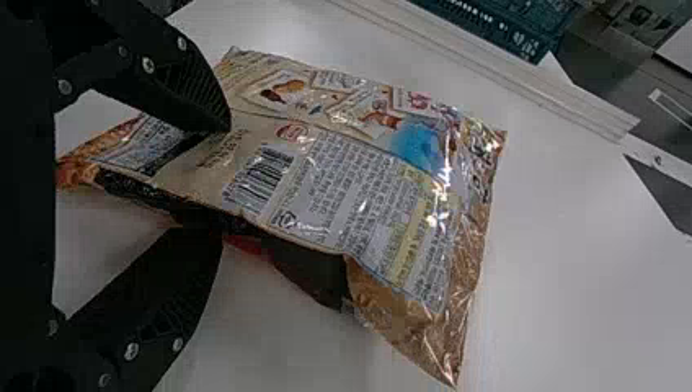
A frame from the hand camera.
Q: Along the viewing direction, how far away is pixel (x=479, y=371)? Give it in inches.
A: 7.7 in
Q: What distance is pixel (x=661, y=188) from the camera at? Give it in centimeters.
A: 271.6 cm
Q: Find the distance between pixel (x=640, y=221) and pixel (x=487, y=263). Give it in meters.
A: 0.268 m
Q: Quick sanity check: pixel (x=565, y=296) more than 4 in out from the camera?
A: Yep
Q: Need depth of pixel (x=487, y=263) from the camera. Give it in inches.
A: 10.1 in
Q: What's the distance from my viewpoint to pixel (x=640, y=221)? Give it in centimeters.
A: 39.6 cm
